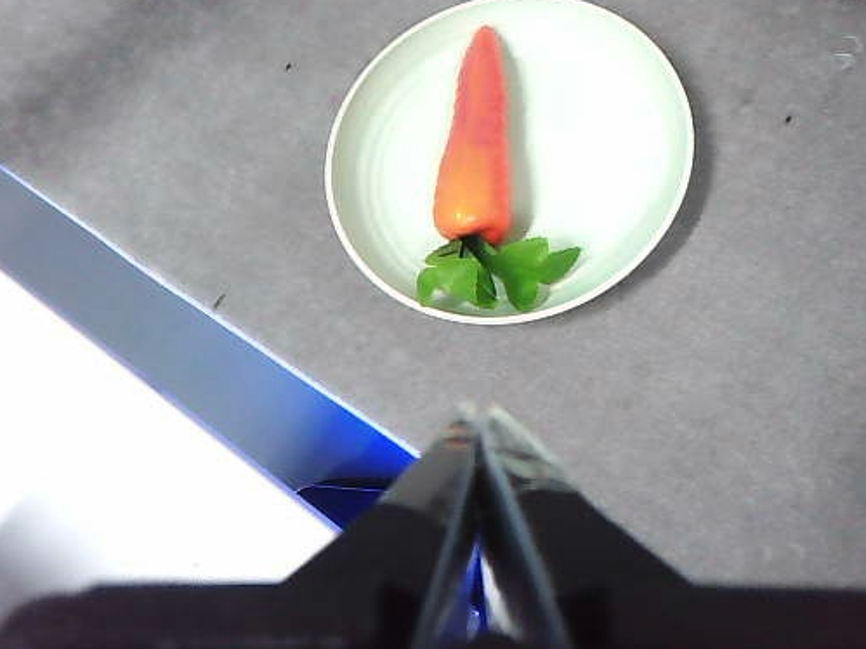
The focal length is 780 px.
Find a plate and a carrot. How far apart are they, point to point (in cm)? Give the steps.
Plate: at (599, 110), depth ≈ 43.5 cm
Carrot: at (472, 183), depth ≈ 39.3 cm
Difference across the image ≈ 8.4 cm
Depth difference = 43.5 - 39.3 = 4.2 cm
Total distance = √(difference across the image² + depth difference²) = √(8.4² + 4.2²) = 9.4 cm
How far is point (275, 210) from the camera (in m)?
0.457
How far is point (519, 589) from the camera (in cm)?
9.2
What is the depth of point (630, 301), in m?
0.399
